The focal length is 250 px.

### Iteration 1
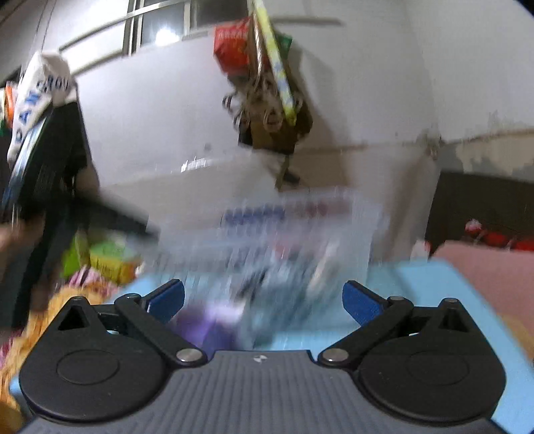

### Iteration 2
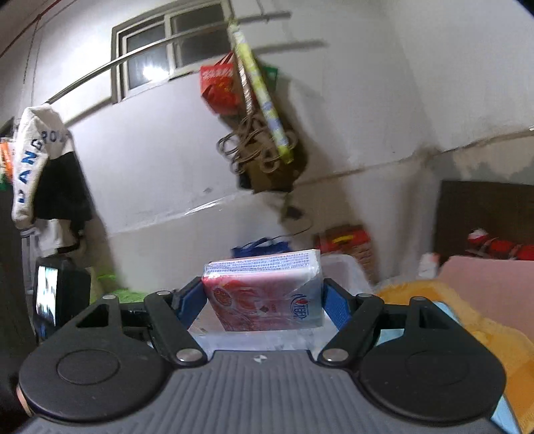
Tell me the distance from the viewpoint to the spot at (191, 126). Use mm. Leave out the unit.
1085
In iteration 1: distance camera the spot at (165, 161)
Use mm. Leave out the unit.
1089
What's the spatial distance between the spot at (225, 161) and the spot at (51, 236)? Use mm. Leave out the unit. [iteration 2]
1079
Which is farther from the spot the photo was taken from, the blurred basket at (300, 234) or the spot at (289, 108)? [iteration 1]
spot at (289, 108)
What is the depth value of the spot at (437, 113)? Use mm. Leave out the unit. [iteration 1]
995
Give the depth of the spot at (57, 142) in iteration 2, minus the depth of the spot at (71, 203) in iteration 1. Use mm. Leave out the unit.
796
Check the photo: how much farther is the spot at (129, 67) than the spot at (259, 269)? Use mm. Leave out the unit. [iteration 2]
970
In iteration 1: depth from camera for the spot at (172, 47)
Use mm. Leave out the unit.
958
